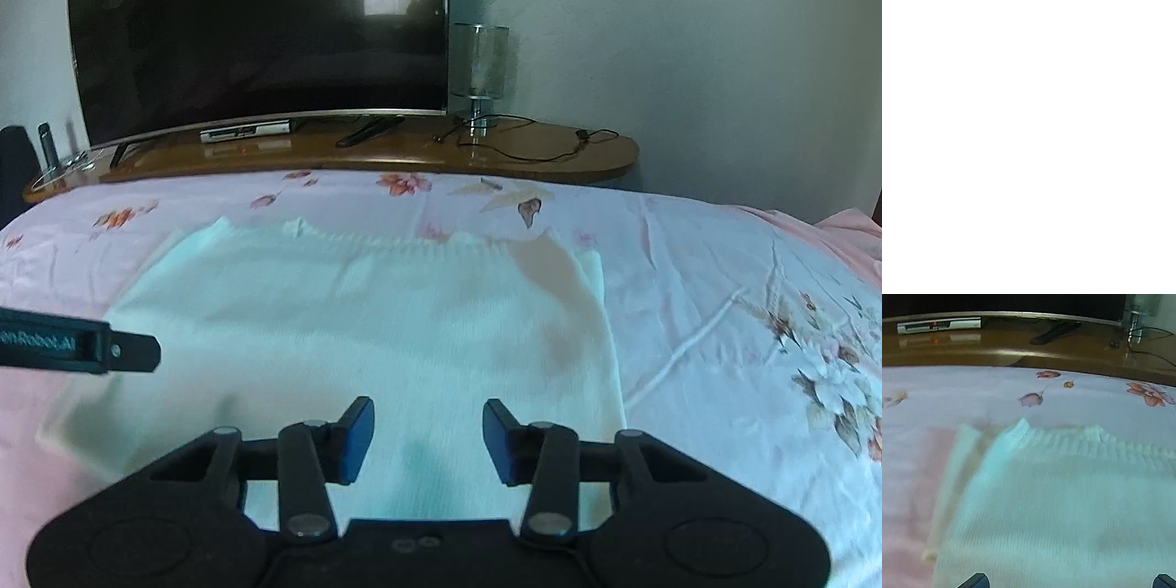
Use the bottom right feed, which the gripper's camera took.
[request] Find the distance between the spot at pixel (935, 477) and the camera. (Unit: cm)
[reply] 28.3 centimetres
[request] Find the distance between the spot at pixel (893, 429) and the camera. (Unit: cm)
[reply] 34.4 centimetres
[request] Find the distance between the spot at pixel (969, 528) and the camera. (Unit: cm)
[reply] 21.8 centimetres
